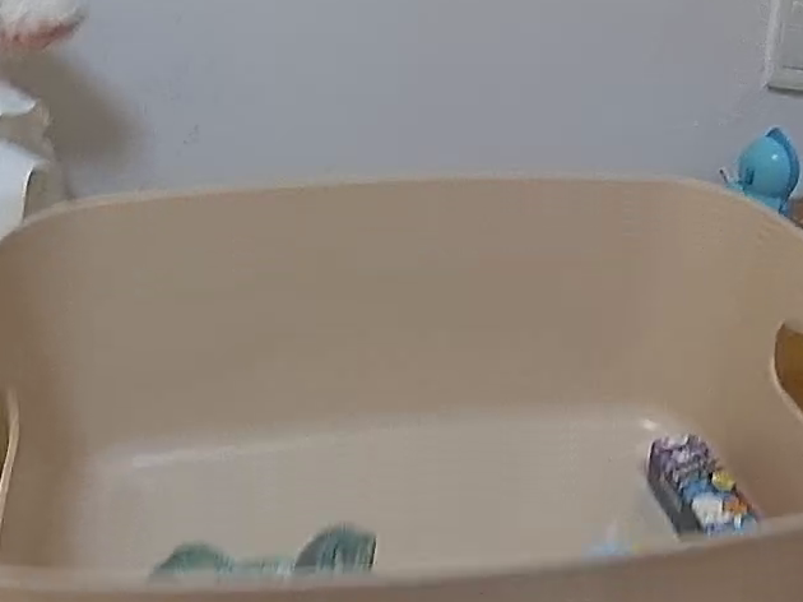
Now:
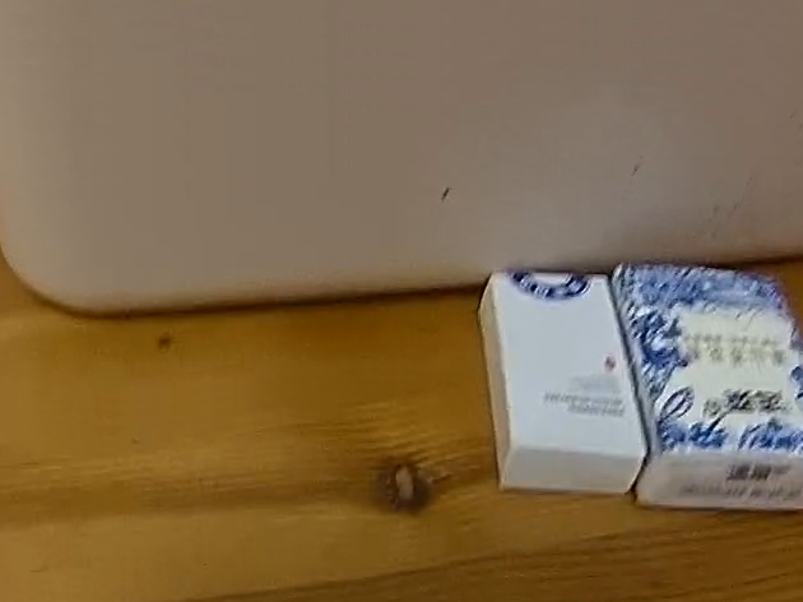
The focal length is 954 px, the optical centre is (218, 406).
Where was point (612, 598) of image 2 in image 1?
out of view
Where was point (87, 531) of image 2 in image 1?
out of view
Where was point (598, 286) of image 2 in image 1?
out of view
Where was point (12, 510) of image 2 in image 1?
out of view
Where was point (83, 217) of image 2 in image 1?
out of view
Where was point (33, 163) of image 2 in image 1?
out of view
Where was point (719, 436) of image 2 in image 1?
out of view
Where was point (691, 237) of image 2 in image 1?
out of view
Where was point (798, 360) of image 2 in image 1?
out of view
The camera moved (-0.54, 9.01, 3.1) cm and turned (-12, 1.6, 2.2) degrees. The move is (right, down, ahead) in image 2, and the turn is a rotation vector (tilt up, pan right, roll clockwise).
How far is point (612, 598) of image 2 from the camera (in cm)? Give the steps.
In image 1: out of view, so can't triangulate
Depth by eye ≈ 18.4 cm
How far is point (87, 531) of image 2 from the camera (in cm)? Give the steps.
In image 1: out of view, so can't triangulate
Depth by eye ≈ 20.6 cm
